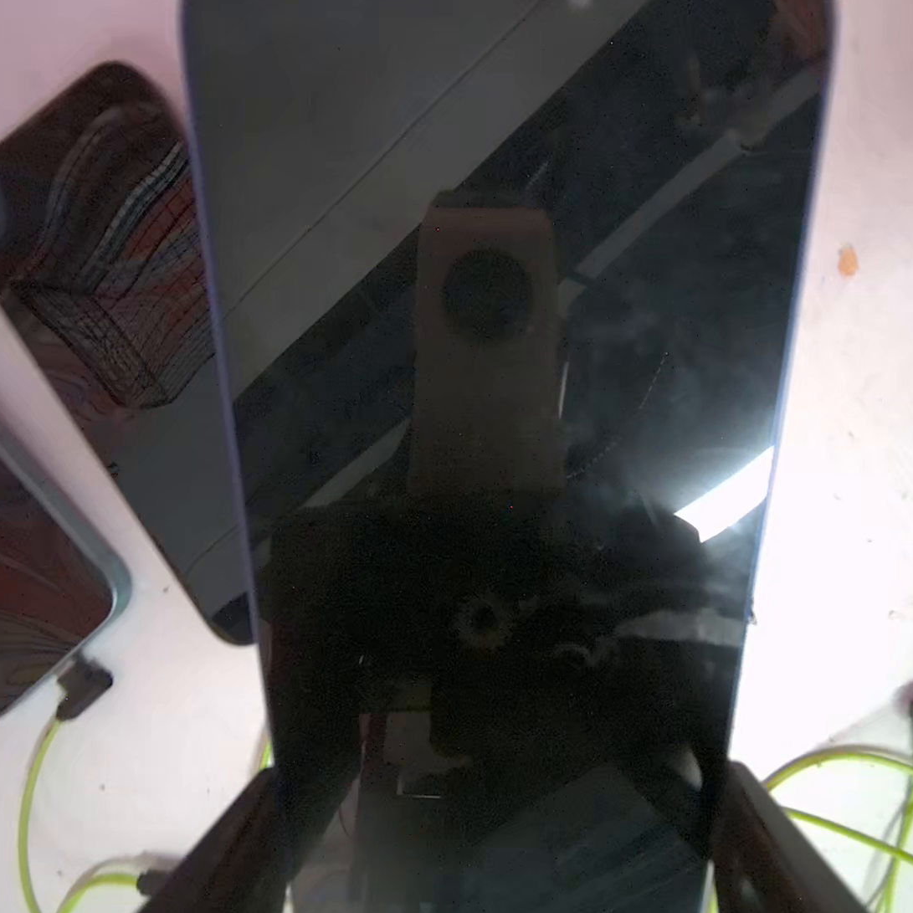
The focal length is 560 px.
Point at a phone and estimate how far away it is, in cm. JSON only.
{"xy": [539, 749], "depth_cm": 8.6}
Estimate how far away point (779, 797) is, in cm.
18.4
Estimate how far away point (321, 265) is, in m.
0.070
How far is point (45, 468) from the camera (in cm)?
17.4
